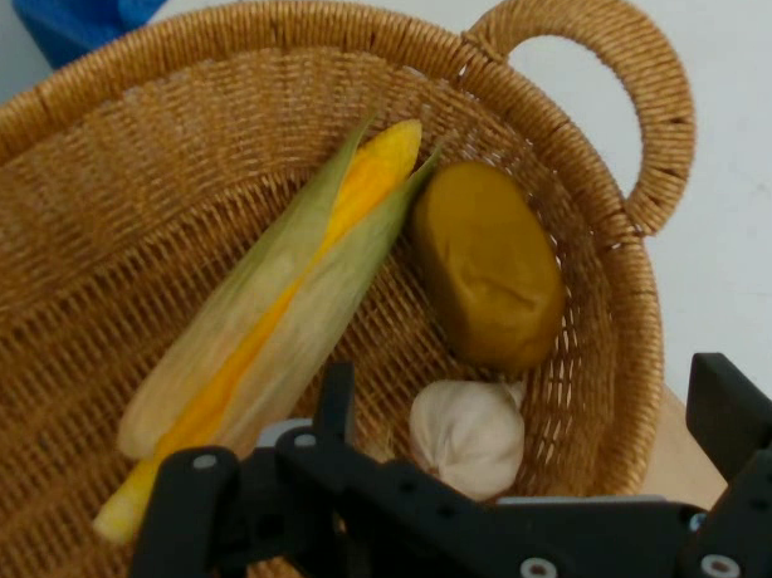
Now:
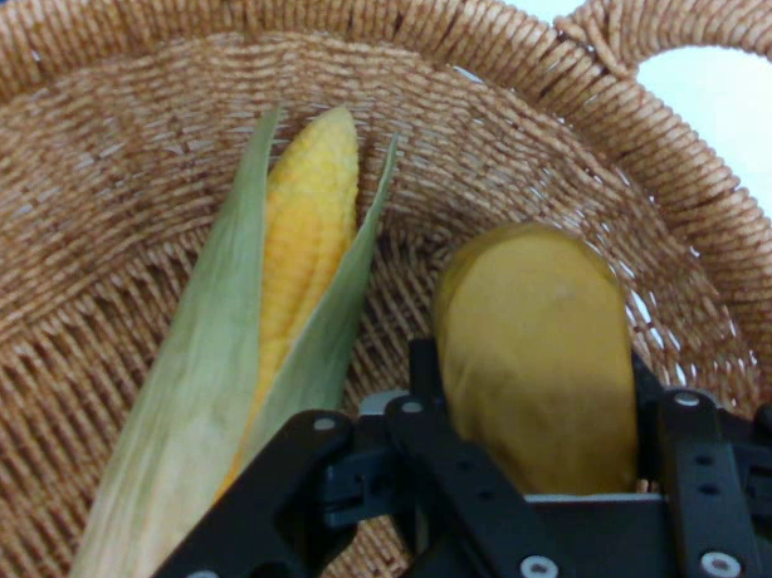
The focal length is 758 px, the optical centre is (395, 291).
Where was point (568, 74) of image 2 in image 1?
[470, 63]
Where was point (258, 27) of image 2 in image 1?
[290, 43]
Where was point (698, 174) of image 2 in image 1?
[546, 115]
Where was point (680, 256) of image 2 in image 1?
[547, 176]
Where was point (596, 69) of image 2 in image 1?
[485, 59]
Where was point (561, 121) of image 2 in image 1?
[472, 96]
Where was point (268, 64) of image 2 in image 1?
[295, 69]
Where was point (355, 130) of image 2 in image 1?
[348, 113]
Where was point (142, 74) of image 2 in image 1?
[220, 73]
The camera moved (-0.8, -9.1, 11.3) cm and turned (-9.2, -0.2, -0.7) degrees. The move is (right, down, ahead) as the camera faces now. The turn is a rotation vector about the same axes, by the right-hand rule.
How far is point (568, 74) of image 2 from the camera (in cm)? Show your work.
In image 1: (470, 63)
Lens distortion: small
Without the rotation = (470, 63) rotated by (9.2, 0.2, 0.7) degrees = (481, -77)
Disparity in y = -77 - 74 = -151 px
Pixels from centre = -77 - 291 = -368 px
Depth = (focal length * move down - pixels from centre * move ahead) / disparity = (758 * (-9.1) - (-368) * 11.3) / (-151) = (-6897.8 - (-4158.4)) / (-151) = -2739.4 / (-151) = 18.1 cm
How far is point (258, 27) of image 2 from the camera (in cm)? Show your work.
In image 1: (290, 43)
Lens distortion: small
Without the rotation = (290, 43) rotated by (9.2, 0.2, 0.7) degrees = (289, -102)
Disparity in y = -102 - 27 = -129 px
Pixels from centre = -102 - 291 = -393 px
Depth = (focal length * move down - pixels from centre * move ahead) / disparity = (758 * (-9.1) - (-393) * 11.3) / (-129) = (-6897.8 - (-4440.9)) / (-129) = -2456.9 / (-129) = 19.0 cm
